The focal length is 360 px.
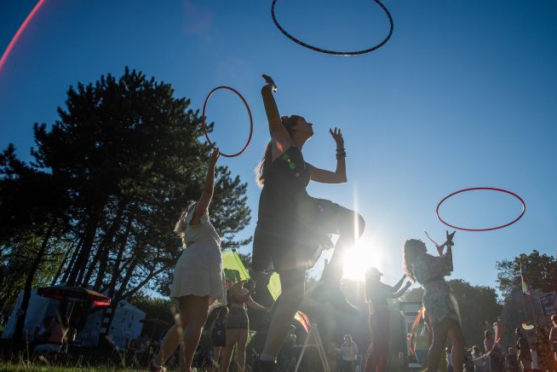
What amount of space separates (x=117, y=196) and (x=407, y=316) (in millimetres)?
18265

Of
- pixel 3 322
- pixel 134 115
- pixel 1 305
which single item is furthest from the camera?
pixel 1 305

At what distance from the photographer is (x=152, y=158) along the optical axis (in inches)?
784

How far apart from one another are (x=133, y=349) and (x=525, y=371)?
49.1ft

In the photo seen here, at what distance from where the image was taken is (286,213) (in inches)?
125

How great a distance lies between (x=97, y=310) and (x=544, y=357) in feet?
85.3

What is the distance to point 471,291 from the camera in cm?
5028

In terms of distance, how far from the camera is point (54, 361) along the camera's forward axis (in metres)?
6.32

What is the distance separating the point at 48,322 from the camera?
48.2 feet

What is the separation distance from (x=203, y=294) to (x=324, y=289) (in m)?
1.41

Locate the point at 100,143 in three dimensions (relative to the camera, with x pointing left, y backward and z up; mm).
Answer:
(9891, -20753, 2352)

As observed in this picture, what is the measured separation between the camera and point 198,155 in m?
22.3

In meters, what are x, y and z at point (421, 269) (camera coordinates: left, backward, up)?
(-2.23, -5.52, -1.30)

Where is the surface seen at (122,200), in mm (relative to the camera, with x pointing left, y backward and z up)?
(8979, -21330, -865)

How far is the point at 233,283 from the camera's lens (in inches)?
321

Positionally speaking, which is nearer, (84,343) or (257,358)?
(257,358)

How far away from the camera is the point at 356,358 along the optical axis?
1853 cm

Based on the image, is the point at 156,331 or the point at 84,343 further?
the point at 156,331

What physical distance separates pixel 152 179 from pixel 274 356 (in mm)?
18191

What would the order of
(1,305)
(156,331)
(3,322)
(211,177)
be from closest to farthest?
(211,177) → (156,331) → (3,322) → (1,305)

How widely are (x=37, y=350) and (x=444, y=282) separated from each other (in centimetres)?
1102

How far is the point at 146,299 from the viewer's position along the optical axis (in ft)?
148

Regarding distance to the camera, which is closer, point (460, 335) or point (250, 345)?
point (460, 335)
